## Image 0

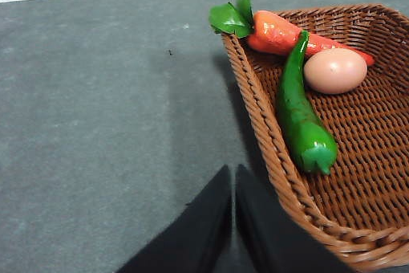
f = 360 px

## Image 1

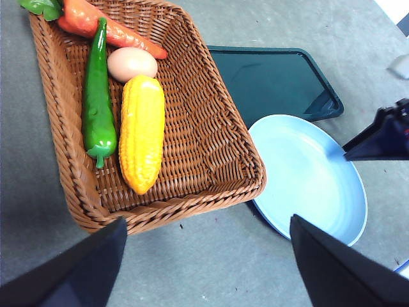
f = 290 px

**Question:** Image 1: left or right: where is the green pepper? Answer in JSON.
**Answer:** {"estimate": "left"}

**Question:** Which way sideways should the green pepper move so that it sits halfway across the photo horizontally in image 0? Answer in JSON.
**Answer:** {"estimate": "left"}

